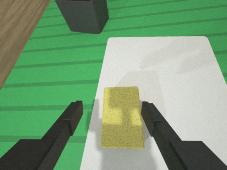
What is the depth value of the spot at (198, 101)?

18.0 centimeters

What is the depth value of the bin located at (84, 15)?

25.6 centimeters

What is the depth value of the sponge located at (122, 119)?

14.7 centimeters

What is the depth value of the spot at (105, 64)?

24.1 centimeters

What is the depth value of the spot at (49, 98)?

21.8 centimeters

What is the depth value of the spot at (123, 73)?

22.4 centimeters

